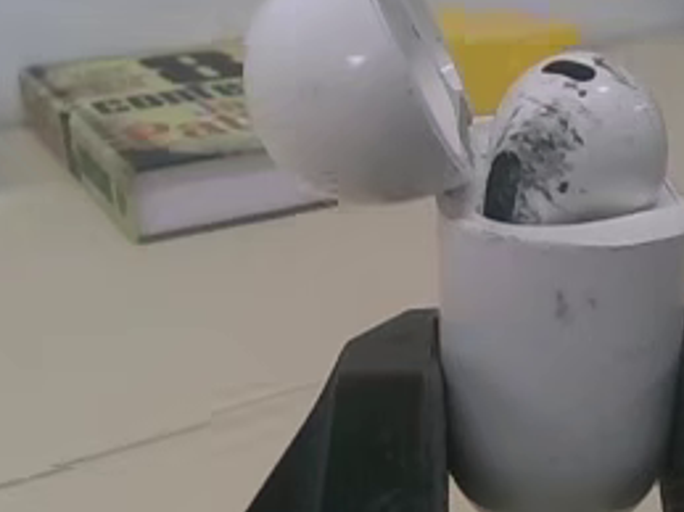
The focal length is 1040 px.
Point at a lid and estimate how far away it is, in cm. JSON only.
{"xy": [339, 72], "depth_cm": 7.2}
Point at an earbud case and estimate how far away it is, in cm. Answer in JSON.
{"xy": [563, 349], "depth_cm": 7.7}
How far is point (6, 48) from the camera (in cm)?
59.0
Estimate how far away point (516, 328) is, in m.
0.08
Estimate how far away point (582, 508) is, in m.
0.08
